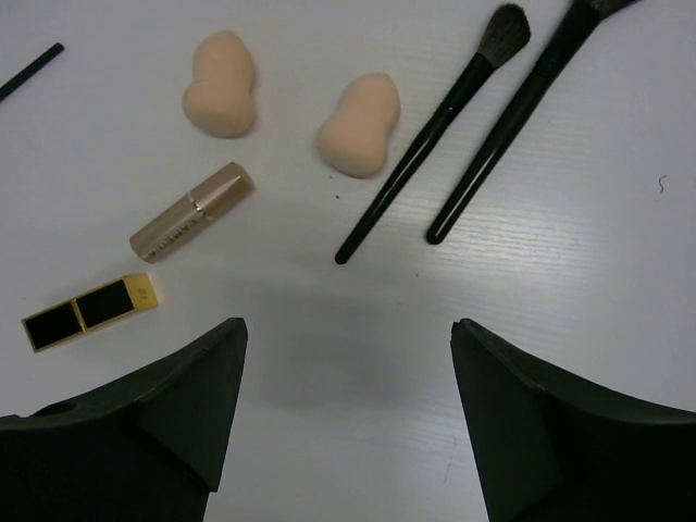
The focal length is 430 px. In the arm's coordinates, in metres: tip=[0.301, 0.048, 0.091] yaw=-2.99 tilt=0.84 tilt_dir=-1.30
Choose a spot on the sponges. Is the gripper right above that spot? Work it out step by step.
Sponges: at (222, 84)
Going straight down, the gripper lands at: (373, 298)
Gap right in the picture ~ -0.078 m
Gap up in the picture ~ 0.119 m
Picture right, in the arm's axes = (cos(yaw), sin(yaw)) = (cos(-2.99), sin(-2.99)) = (-0.989, -0.151)
Picture up, in the arm's axes = (-sin(yaw), cos(yaw)) = (0.151, -0.989)
Move = gap right * picture right + gap up * picture up = -0.078 * (-0.989, -0.151) + 0.119 * (0.151, -0.989) = (0.095, -0.106) m
Target = tip + move = (0.301, 0.048) + (0.095, -0.106) = (0.396, -0.058) m
Length of the move = sqrt(0.095**2 + (-0.106)**2) = 0.142 m
Lined up (within 0.02 m)? 0.142 >= 0.02, so no
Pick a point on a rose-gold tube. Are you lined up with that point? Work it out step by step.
Rose-gold tube: at (193, 212)
Going straight down, the gripper lands at: (373, 298)
Gap right in the picture ~ -0.102 m
Gap up in the picture ~ 0.051 m
Picture right, in the arm's axes = (cos(yaw), sin(yaw)) = (cos(-2.99), sin(-2.99)) = (-0.989, -0.151)
Picture up, in the arm's axes = (-sin(yaw), cos(yaw)) = (0.151, -0.989)
Move = gap right * picture right + gap up * picture up = -0.102 * (-0.989, -0.151) + 0.051 * (0.151, -0.989) = (0.109, -0.035) m
Target = tip + move = (0.301, 0.048) + (0.109, -0.035) = (0.410, 0.013) m
Length of the move = sqrt(0.109**2 + (-0.035)**2) = 0.114 m
Lined up (within 0.02 m)? 0.114 >= 0.02, so no
